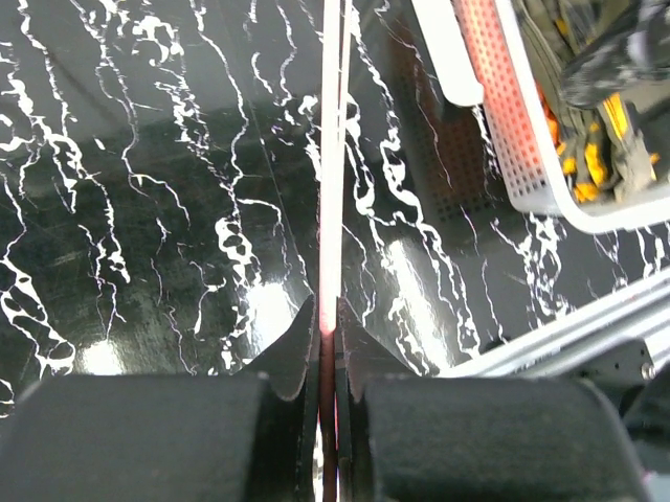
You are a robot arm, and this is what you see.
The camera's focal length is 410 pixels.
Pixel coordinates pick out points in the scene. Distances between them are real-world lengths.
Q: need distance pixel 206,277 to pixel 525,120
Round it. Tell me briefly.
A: From pixel 206,277 to pixel 525,120 it is 31 cm.
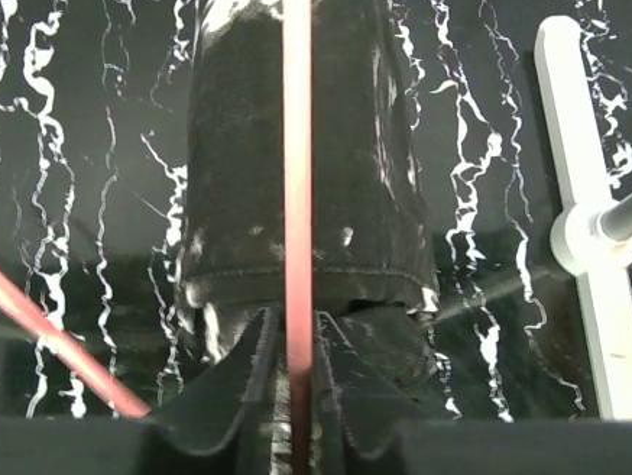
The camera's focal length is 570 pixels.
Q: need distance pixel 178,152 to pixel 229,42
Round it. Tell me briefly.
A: From pixel 178,152 to pixel 229,42 it is 28 cm.
